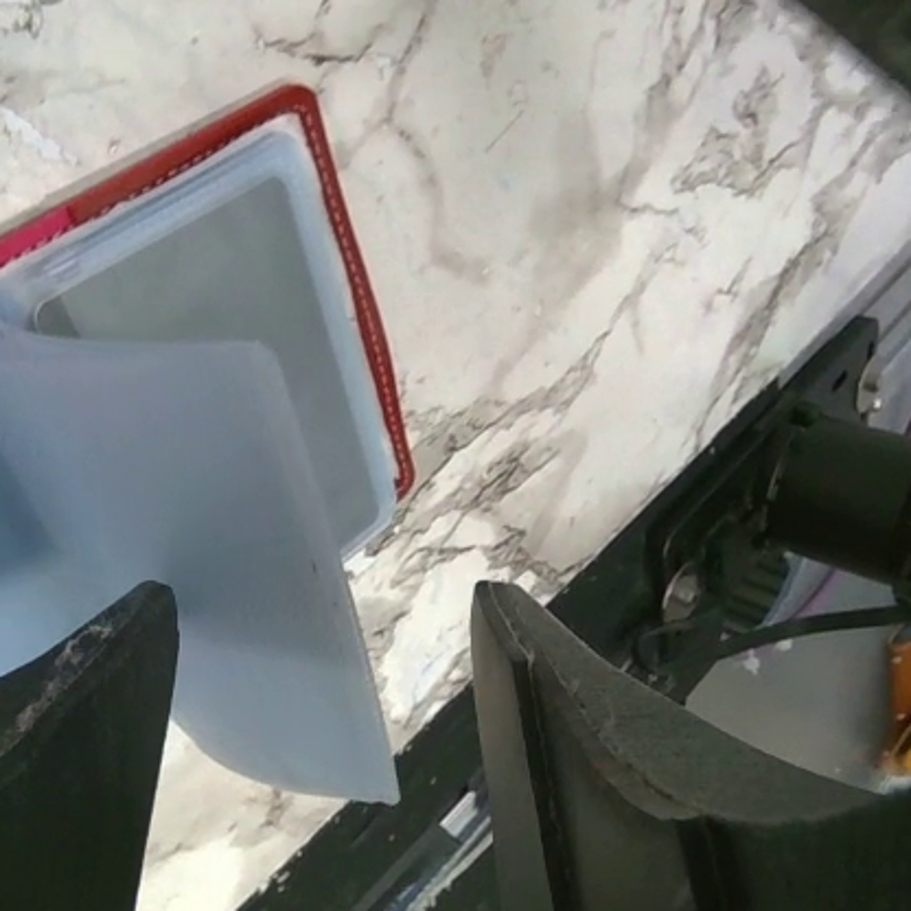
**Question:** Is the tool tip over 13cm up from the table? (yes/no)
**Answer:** no

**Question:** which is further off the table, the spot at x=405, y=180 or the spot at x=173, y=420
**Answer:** the spot at x=173, y=420

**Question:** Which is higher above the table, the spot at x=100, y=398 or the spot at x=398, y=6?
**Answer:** the spot at x=100, y=398

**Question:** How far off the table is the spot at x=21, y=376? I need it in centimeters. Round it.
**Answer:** 2cm

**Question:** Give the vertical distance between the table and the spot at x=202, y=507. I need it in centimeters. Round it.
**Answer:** 5cm

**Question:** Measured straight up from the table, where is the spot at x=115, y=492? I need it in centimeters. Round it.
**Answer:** 3cm

